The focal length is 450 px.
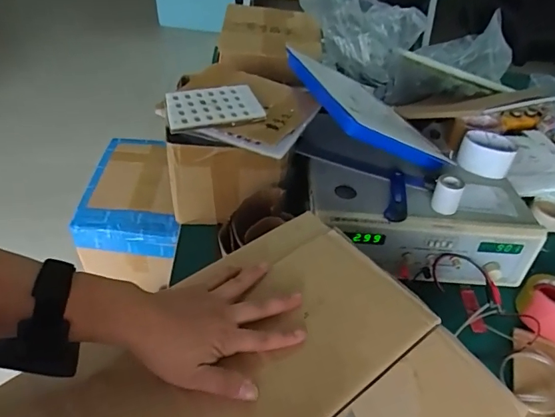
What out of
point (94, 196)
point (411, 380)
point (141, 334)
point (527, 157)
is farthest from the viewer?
point (94, 196)

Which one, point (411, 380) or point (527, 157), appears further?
point (527, 157)

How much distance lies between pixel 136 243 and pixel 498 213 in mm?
868

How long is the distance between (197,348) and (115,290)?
88 millimetres

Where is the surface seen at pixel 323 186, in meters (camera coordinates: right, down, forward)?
(0.079, -0.039, 0.772)

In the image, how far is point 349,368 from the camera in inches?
17.01

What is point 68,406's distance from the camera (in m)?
0.390

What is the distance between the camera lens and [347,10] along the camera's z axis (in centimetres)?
110.9

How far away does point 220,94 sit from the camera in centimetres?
75.0

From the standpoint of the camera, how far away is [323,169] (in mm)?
772

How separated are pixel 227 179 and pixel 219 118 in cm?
11.3

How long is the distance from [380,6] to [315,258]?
30.77 inches

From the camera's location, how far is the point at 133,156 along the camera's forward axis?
4.416 ft

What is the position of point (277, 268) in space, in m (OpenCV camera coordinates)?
(0.000, 0.068, 0.506)

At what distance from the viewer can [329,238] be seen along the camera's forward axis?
53.9 cm

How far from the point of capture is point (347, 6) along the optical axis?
109.8 centimetres

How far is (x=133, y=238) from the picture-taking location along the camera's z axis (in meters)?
1.178

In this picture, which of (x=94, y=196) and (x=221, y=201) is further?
(x=94, y=196)

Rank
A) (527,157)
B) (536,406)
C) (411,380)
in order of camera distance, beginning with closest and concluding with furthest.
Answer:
1. (411,380)
2. (536,406)
3. (527,157)

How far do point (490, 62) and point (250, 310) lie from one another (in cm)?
102.3

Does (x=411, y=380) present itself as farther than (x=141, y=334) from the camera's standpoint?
Yes

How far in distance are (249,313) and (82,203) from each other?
91.0 centimetres

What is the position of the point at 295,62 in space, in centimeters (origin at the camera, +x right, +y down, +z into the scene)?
(3.3, -27.7, 84.6)
